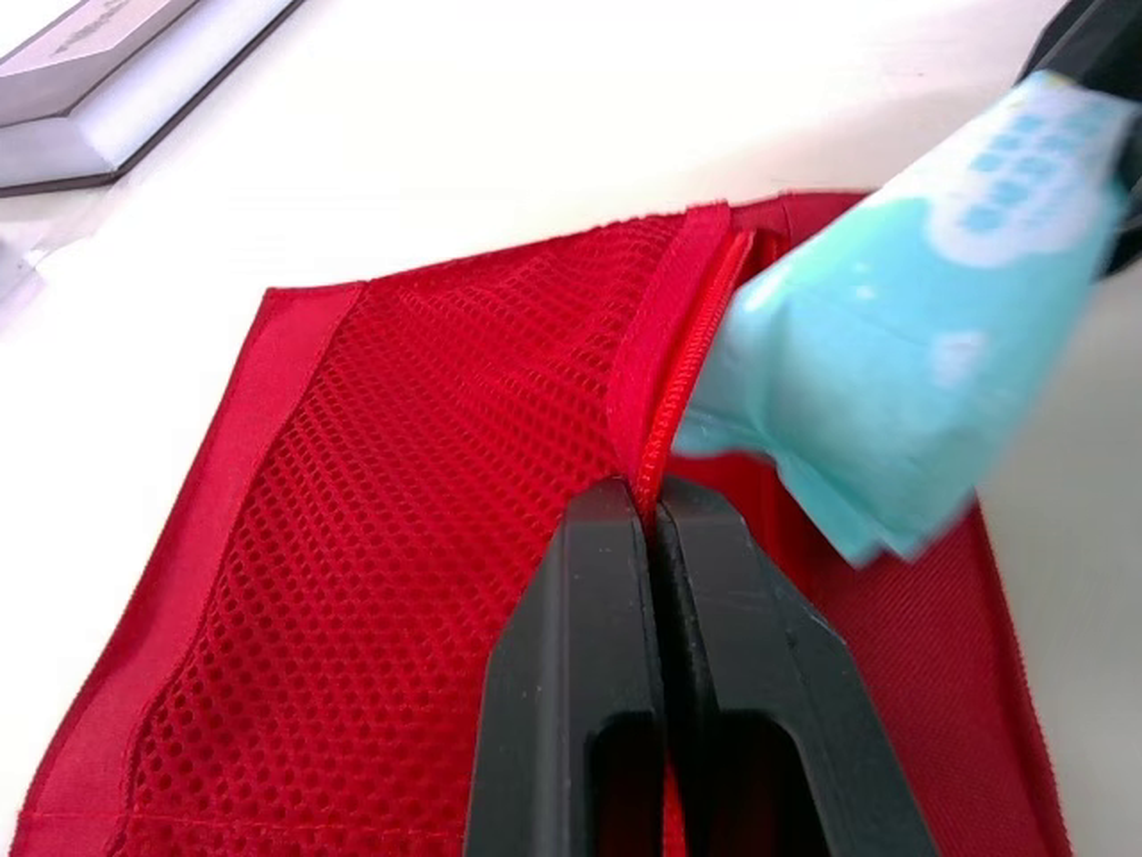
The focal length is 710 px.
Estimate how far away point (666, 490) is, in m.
0.089
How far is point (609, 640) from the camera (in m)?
0.061
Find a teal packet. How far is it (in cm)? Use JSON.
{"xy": [885, 357], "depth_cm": 9.5}
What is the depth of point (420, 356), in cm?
15.7
